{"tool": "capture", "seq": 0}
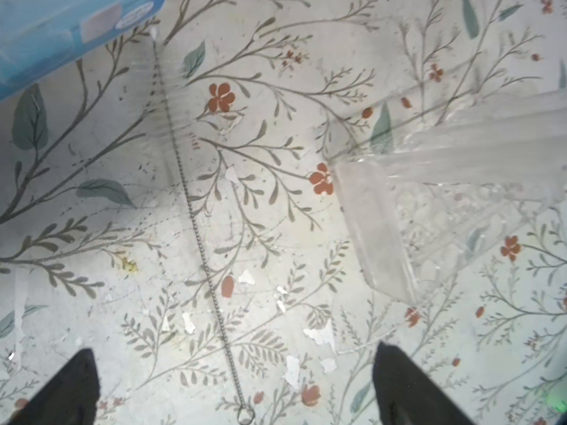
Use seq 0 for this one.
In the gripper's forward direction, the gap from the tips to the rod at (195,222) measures 9 cm.
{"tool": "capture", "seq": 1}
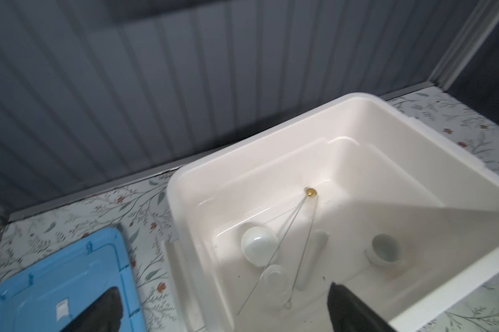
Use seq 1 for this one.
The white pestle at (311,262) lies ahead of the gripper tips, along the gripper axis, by 19 cm.
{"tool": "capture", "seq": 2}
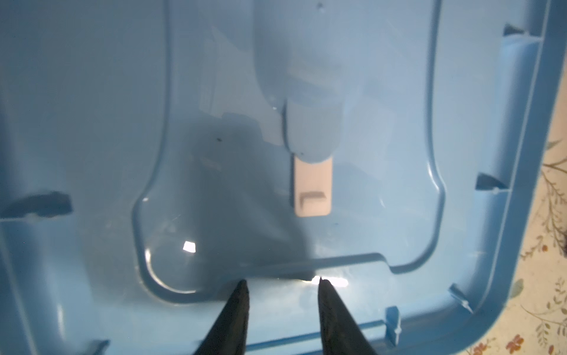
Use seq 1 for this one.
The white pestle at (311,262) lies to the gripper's right.
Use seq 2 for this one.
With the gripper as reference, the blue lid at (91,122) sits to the left.
